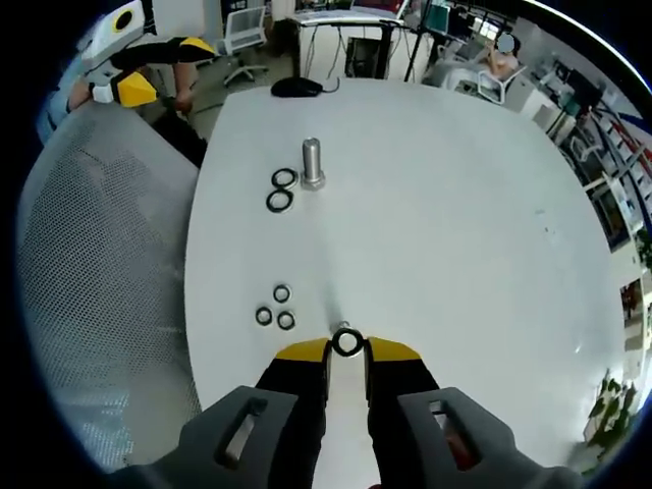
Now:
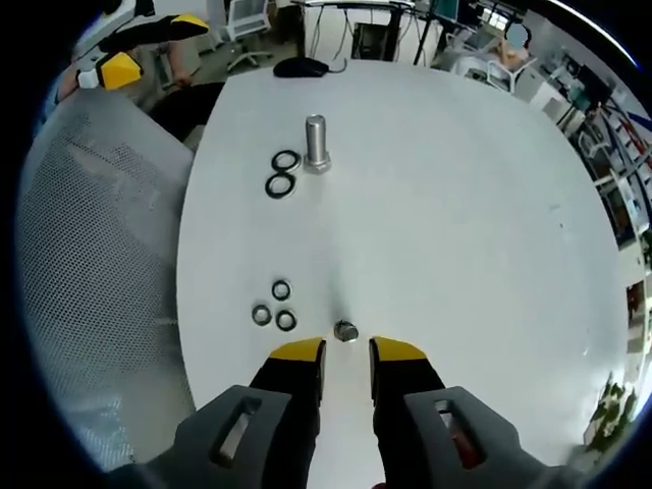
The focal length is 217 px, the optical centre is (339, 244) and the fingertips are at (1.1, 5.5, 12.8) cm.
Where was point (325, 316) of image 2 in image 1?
[322, 316]
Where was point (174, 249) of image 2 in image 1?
[182, 257]
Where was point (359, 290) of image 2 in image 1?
[352, 294]
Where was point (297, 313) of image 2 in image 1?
[296, 314]
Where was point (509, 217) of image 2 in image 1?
[496, 225]
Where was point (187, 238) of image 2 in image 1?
[194, 249]
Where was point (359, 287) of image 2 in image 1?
[352, 291]
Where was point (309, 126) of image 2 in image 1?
[305, 148]
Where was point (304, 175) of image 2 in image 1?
[301, 192]
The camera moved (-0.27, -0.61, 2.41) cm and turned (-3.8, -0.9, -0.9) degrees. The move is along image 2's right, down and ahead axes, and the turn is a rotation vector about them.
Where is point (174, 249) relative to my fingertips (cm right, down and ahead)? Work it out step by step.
Same point in image 1: (182, 257)
Lens distortion: too large to triangulate
Depth ≈ 21.3 cm
Right of the camera ≈ -20.7 cm
Down from the camera ≈ 0.6 cm
From the fingertips = (right, down, depth) - fingertips = (-20.7, 0.6, 21.3) - (1.1, 5.5, 12.8) = (-21.8, -4.9, 8.5) cm
Between the fingers? no
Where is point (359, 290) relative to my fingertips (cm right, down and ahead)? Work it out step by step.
Same point in image 1: (352, 294)
Lens distortion: small
With the camera's turn undone = (352, 294) rotated by (3.8, 0.9, 0.9) degrees = (355, 279)
Shift in y = 279 - 290 = -11 px
Pixels from centre = 279 - 244 = 35 px
Depth = (focal length × move down - pixels from centre × move ahead) / shift = (217 × (-0.61) - 35 × 2.41) / (-11) = (-132.37 - 84.35) / (-11) = -216.72 / (-11) = 19.7 cm
Right of the camera = (x - centre x) × depth / focal length = (359 - 339) × 19.7 / 217 = 1.8 cm
Down from the camera = (y - centre y) × depth / focal length = (290 - 244) × 19.7 / 217 = 4.2 cm
From the fingertips = (right, down, depth) - fingertips = (1.8, 4.2, 19.7) - (1.1, 5.5, 12.8) = (0.7, -1.3, 6.9) cm
Between the fingers? no
